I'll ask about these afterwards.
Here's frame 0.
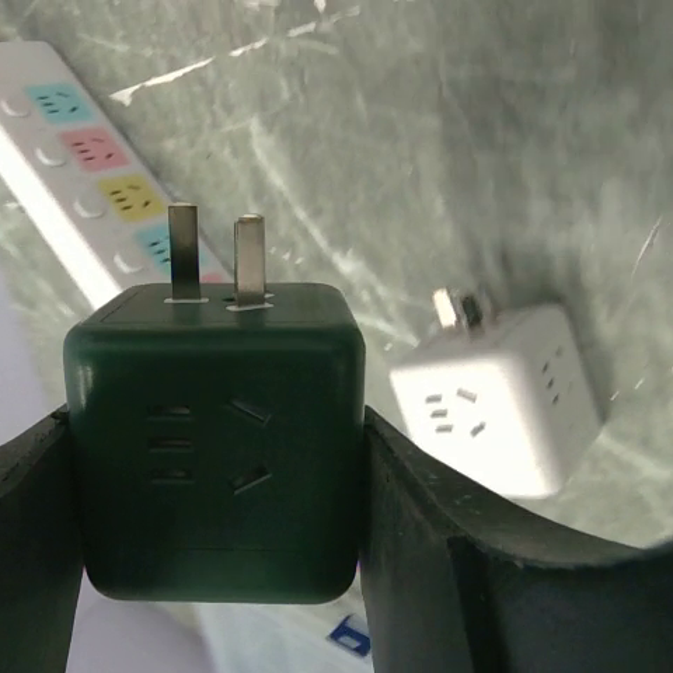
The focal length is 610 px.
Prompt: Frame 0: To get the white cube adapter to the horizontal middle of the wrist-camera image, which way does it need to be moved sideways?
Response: left

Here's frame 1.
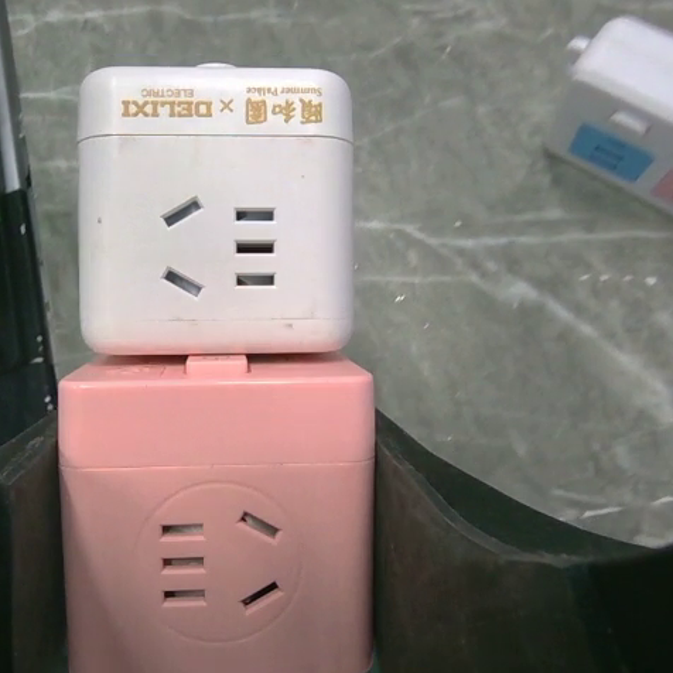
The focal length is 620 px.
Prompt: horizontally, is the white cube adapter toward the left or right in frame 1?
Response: left

